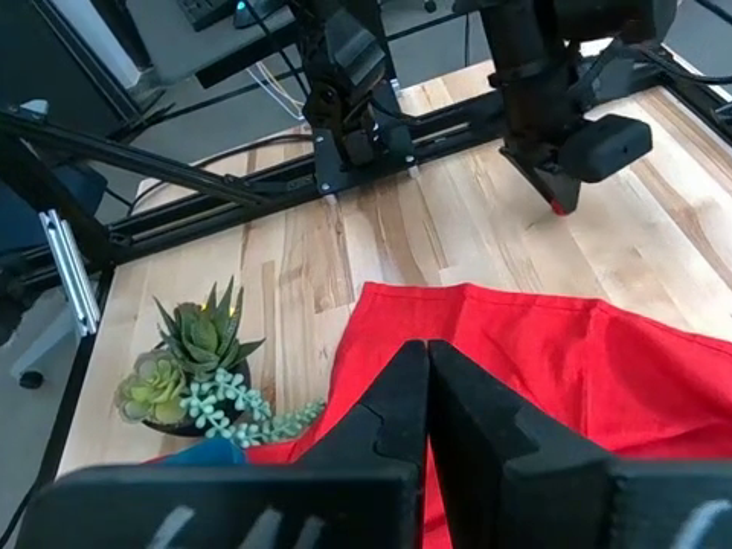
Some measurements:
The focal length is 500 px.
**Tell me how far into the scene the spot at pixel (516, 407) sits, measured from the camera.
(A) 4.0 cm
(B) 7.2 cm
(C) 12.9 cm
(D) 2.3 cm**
(B)

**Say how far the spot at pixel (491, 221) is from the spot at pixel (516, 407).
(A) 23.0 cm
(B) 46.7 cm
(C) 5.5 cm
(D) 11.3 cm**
(B)

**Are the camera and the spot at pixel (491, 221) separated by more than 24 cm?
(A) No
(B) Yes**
(B)

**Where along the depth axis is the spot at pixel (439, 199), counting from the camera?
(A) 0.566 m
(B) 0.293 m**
(A)

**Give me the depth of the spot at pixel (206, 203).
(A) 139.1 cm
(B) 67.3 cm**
(B)

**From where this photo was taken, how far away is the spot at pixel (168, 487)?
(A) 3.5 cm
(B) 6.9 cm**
(A)

